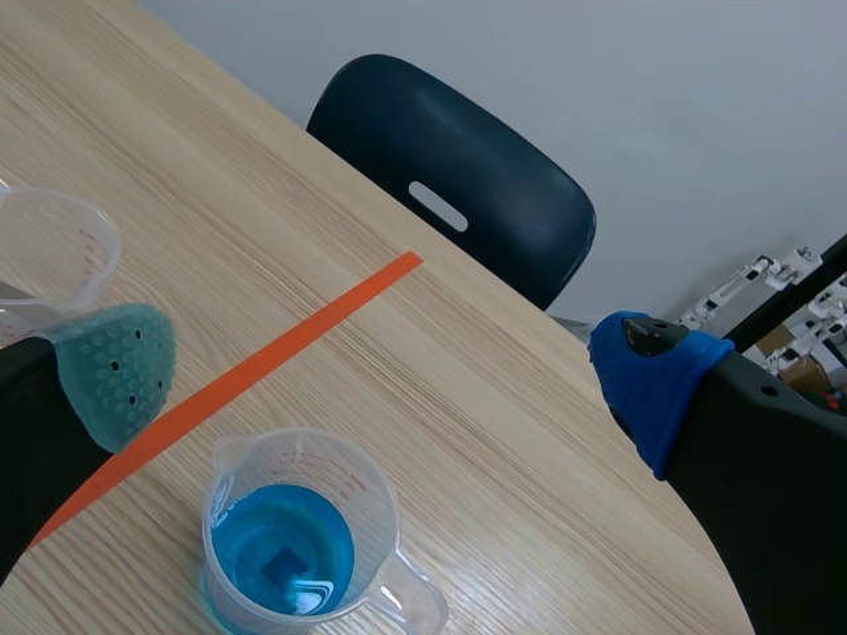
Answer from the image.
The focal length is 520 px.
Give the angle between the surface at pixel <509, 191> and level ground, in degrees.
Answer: 54
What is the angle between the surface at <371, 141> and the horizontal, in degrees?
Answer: 70
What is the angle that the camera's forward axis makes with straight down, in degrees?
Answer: 49
